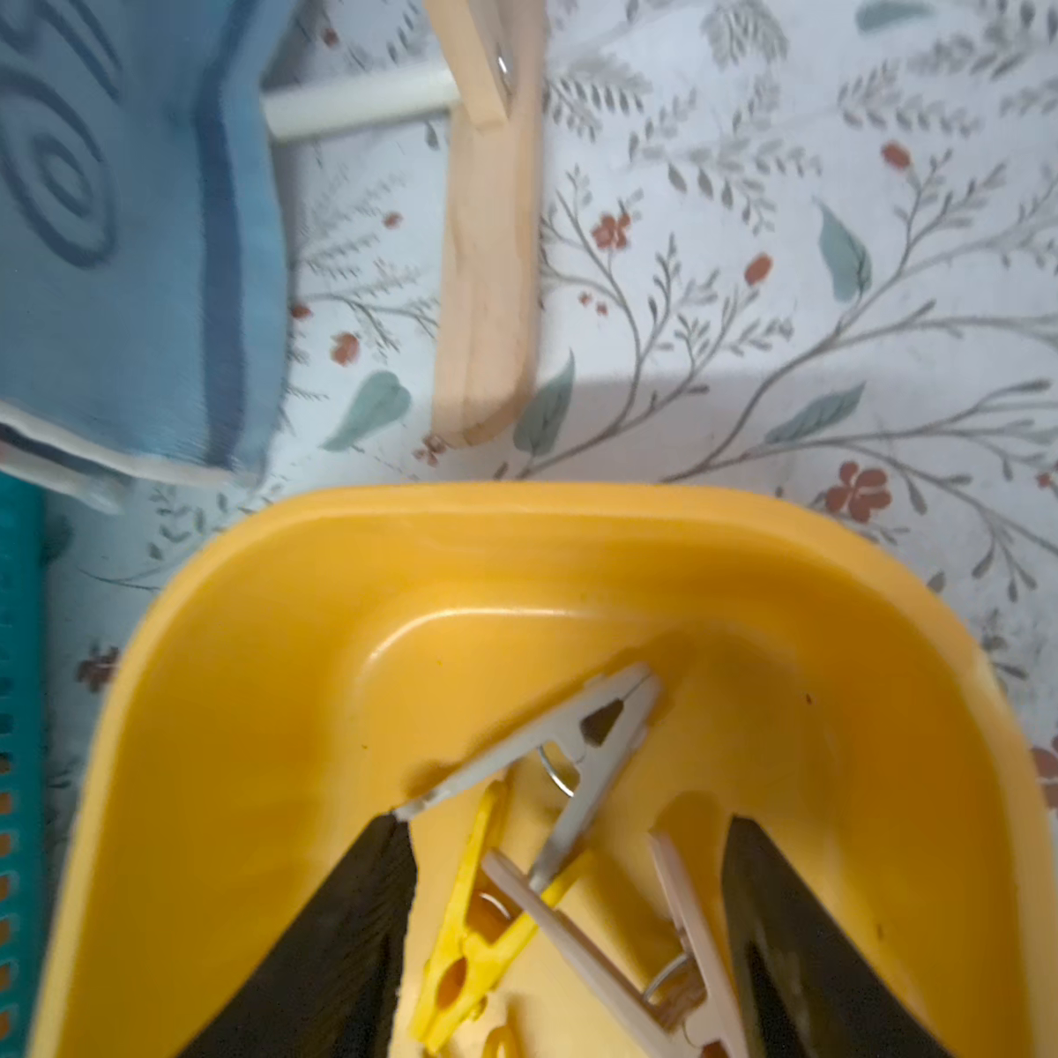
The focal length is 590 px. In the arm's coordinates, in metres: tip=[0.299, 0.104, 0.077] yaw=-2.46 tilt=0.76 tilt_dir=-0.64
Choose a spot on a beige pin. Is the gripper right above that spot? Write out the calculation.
Beige pin: pixel (548, 733)
Going straight down, the gripper lands at: (620, 795)
Error right in the picture ≈ -0.016 m
Error up in the picture ≈ 0.015 m
Picture right, in the arm's axes = (cos(yaw), sin(yaw)) = (cos(-2.46), sin(-2.46)) = (-0.777, -0.630)
Picture up, in the arm's axes = (-sin(yaw), cos(yaw)) = (0.630, -0.777)
Move = error right * picture right + error up * picture up = -0.016 * (-0.777, -0.630) + 0.015 * (0.630, -0.777) = (0.022, -0.002) m
Goal = tip + move = (0.299, 0.104) + (0.022, -0.002) = (0.321, 0.102) m
Length of the move = sqrt(0.022^2 + (-0.002)^2) = 0.022 m
Lined up (within 0.02 m)? 0.022 >= 0.02, so no
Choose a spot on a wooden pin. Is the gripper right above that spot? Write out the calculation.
Wooden pin: pixel (692, 925)
Going straight down, the gripper lands at: (620, 795)
Error right in the picture ≈ 0.017 m
Error up in the picture ≈ -0.023 m
Picture right, in the arm's axes = (cos(yaw), sin(yaw)) = (cos(-2.46), sin(-2.46)) = (-0.777, -0.630)
Picture up, in the arm's axes = (-sin(yaw), cos(yaw)) = (0.630, -0.777)
Move = error right * picture right + error up * picture up = 0.017 * (-0.777, -0.630) + (-0.023) * (0.630, -0.777) = (-0.028, 0.007) m
Goal = tip + move = (0.299, 0.104) + (-0.028, 0.007) = (0.271, 0.111) m
Length of the move = sqrt((-0.028)^2 + 0.007^2) = 0.029 m
Lined up (within 0.02 m)? 0.029 >= 0.02, so no
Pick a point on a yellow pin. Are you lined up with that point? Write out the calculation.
Yellow pin: pixel (461, 951)
Going straight down, the gripper lands at: (620, 795)
Error right in the picture ≈ -0.038 m
Error up in the picture ≈ -0.032 m
Picture right, in the arm's axes = (cos(yaw), sin(yaw)) = (cos(-2.46), sin(-2.46)) = (-0.777, -0.630)
Picture up, in the arm's axes = (-sin(yaw), cos(yaw)) = (0.630, -0.777)
Move = error right * picture right + error up * picture up = -0.038 * (-0.777, -0.630) + (-0.032) * (0.630, -0.777) = (0.009, 0.049) m
Goal = tip + move = (0.299, 0.104) + (0.009, 0.049) = (0.308, 0.153) m
Length of the move = sqrt(0.009^2 + 0.049^2) = 0.050 m
Lined up (within 0.02 m)? 0.050 >= 0.02, so no
